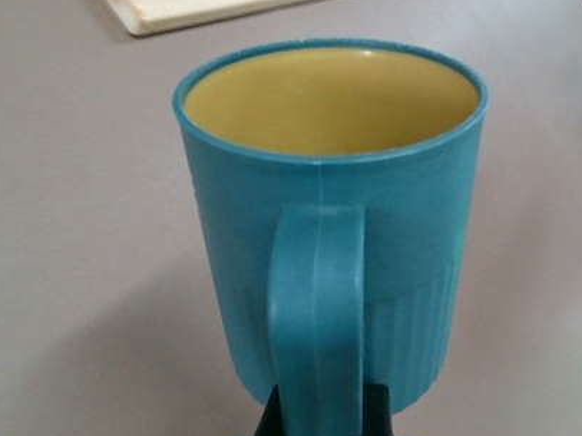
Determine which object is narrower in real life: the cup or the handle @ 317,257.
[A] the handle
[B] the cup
A
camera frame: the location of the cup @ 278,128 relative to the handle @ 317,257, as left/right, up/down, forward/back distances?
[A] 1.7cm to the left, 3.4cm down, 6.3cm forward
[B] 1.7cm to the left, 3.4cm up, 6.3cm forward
B
